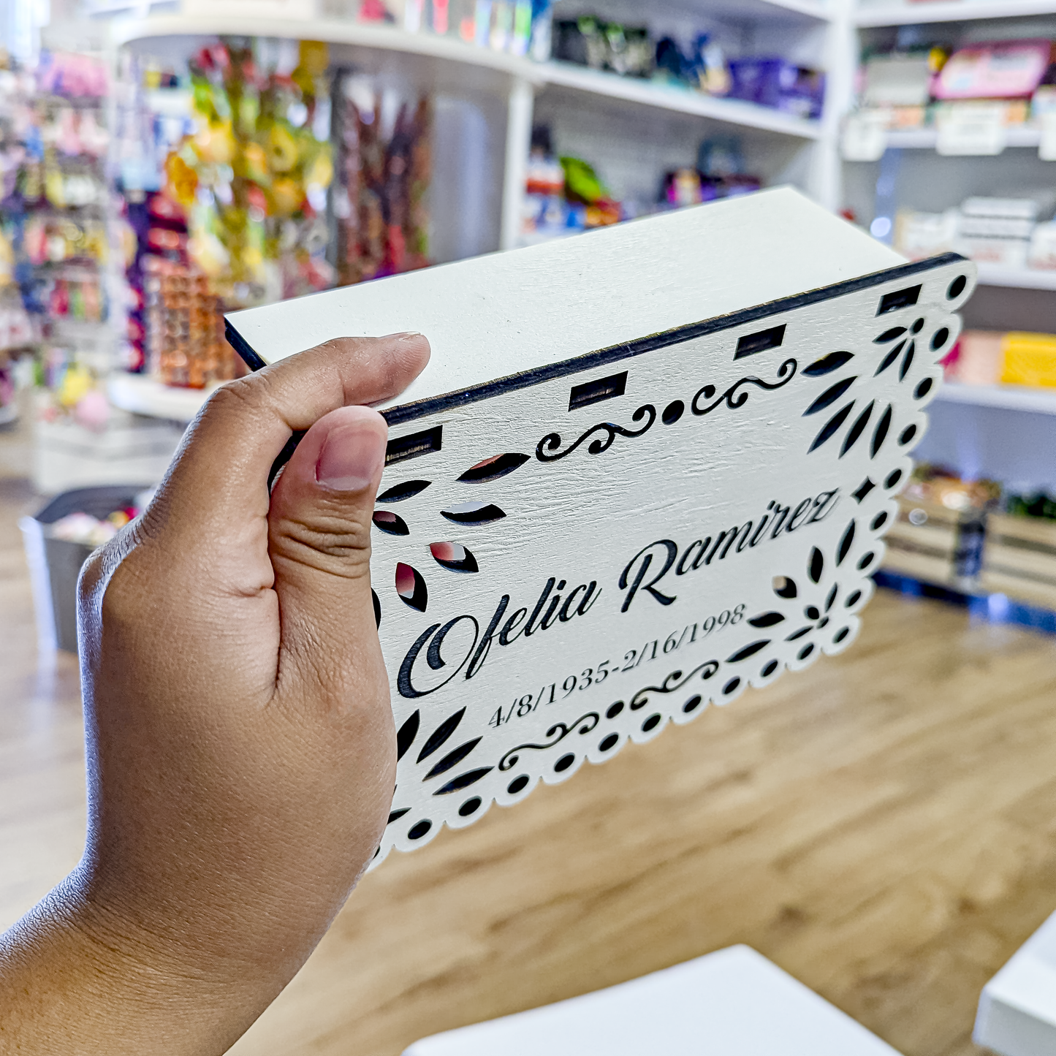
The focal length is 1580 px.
(1) How far away does the purple packaged product at (777, 85) sit from the point where this was shot? Use centimeters. Round it. Tell me briefly.
Solution: The distance between the lens and the purple packaged product at (777, 85) is 356 centimetres.
(2) What is the longest dimension of the purple packaged product at (777, 85)? Use centimeters. Round it. Tell me briefly.
Solution: The actual length of the purple packaged product at (777, 85) is close to 22 centimetres.
(3) What is the distance between the camera and the black plastic basket? Use centimeters. Round it. Tell me briefly.
Solution: From where the picture was taken, the black plastic basket is about 265 centimetres away.
